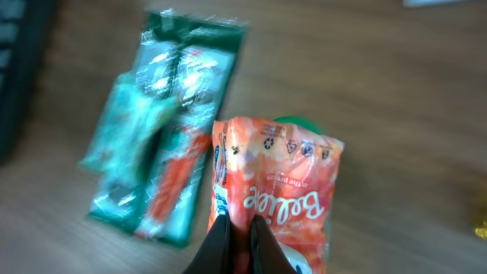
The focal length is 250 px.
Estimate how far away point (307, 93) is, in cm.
29.0
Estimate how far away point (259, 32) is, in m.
0.309
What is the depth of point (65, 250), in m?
0.349
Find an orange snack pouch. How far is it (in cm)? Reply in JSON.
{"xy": [276, 163], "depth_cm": 9.7}
